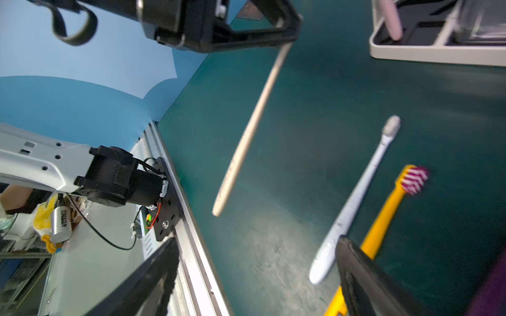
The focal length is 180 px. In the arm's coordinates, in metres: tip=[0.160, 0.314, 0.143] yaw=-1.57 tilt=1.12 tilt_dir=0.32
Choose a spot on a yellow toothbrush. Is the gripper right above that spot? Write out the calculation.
Yellow toothbrush: at (389, 216)
Where the gripper would land: (319, 257)
Error right in the picture ≈ 0.071 m
Error up in the picture ≈ 0.031 m
Picture right, in the arm's axes = (cos(yaw), sin(yaw)) = (cos(-1.57), sin(-1.57)) = (0.001, -1.000)
Picture up, in the arm's axes = (-sin(yaw), cos(yaw)) = (1.000, 0.001)
Move = error right * picture right + error up * picture up = 0.071 * (0.001, -1.000) + 0.031 * (1.000, 0.001) = (0.031, -0.071) m
Target = tip + move = (0.160, 0.314) + (0.031, -0.071) = (0.191, 0.243) m
Distance to move = sqrt(0.031^2 + (-0.071)^2) = 0.077 m
Lined up (within 0.02 m)? 0.077 >= 0.02, so no
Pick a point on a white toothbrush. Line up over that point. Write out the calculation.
White toothbrush: at (354, 202)
Where the gripper would land: (319, 257)
Error right in the picture ≈ 0.046 m
Error up in the picture ≈ 0.047 m
Picture right, in the arm's axes = (cos(yaw), sin(yaw)) = (cos(-1.57), sin(-1.57)) = (0.001, -1.000)
Picture up, in the arm's axes = (-sin(yaw), cos(yaw)) = (1.000, 0.001)
Move = error right * picture right + error up * picture up = 0.046 * (0.001, -1.000) + 0.047 * (1.000, 0.001) = (0.047, -0.046) m
Target = tip + move = (0.160, 0.314) + (0.047, -0.046) = (0.207, 0.268) m
Distance to move = sqrt(0.047^2 + (-0.046)^2) = 0.066 m
Lined up before the move (within 0.02 m)? 0.066 >= 0.02, so no
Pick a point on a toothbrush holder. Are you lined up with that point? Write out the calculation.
Toothbrush holder: at (410, 54)
Where the gripper would land: (319, 257)
Error right in the picture ≈ 0.148 m
Error up in the picture ≈ 0.195 m
Picture right, in the arm's axes = (cos(yaw), sin(yaw)) = (cos(-1.57), sin(-1.57)) = (0.001, -1.000)
Picture up, in the arm's axes = (-sin(yaw), cos(yaw)) = (1.000, 0.001)
Move = error right * picture right + error up * picture up = 0.148 * (0.001, -1.000) + 0.195 * (1.000, 0.001) = (0.195, -0.148) m
Target = tip + move = (0.160, 0.314) + (0.195, -0.148) = (0.355, 0.166) m
Distance to move = sqrt(0.195^2 + (-0.148)^2) = 0.245 m
Lined up (within 0.02 m)? 0.245 >= 0.02, so no
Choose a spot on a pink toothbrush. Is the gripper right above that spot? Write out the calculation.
Pink toothbrush: at (391, 19)
Where the gripper would land: (319, 257)
Error right in the picture ≈ 0.137 m
Error up in the picture ≈ 0.219 m
Picture right, in the arm's axes = (cos(yaw), sin(yaw)) = (cos(-1.57), sin(-1.57)) = (0.001, -1.000)
Picture up, in the arm's axes = (-sin(yaw), cos(yaw)) = (1.000, 0.001)
Move = error right * picture right + error up * picture up = 0.137 * (0.001, -1.000) + 0.219 * (1.000, 0.001) = (0.219, -0.137) m
Target = tip + move = (0.160, 0.314) + (0.219, -0.137) = (0.379, 0.177) m
Distance to move = sqrt(0.219^2 + (-0.137)^2) = 0.258 m
Lined up (within 0.02 m)? 0.258 >= 0.02, so no
